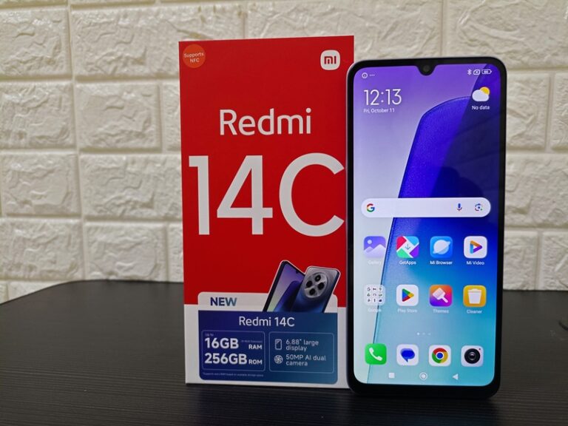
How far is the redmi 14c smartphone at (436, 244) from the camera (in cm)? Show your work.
Opposite edges: (426, 58), (426, 387)
True size across the line of sight ≈ 16.6 cm
Size in pixels = 387 − 58 = 329 px
Focal length ≈ 410 px
Depth = focal length × true size ÷ size in pixels = 410 × 16.6 ÷ 329 = 20.7 cm
